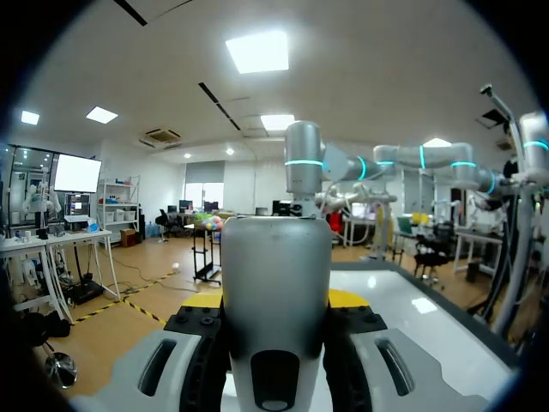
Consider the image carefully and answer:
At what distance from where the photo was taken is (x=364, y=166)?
624 millimetres

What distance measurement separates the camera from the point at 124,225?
10.965ft

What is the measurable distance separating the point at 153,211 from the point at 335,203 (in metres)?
5.166

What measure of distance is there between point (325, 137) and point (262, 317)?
4.296 metres

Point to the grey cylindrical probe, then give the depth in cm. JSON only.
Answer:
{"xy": [274, 257], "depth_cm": 6.9}

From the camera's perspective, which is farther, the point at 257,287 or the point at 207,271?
the point at 207,271

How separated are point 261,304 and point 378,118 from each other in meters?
3.490

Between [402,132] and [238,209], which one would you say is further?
[238,209]

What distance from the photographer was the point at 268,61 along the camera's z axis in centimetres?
144.6

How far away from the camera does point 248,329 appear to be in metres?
0.069

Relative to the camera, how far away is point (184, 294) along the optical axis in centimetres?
173.0

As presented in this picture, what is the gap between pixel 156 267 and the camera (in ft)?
7.729

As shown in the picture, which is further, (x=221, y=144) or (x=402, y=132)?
(x=221, y=144)

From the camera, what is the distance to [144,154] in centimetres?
393.6

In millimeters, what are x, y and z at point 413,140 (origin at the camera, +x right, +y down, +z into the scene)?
(3072, -1637, 3050)

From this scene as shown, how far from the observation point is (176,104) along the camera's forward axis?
2174mm

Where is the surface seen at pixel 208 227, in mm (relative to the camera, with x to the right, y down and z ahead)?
(-838, 185, 2042)

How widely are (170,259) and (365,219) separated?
442.8cm
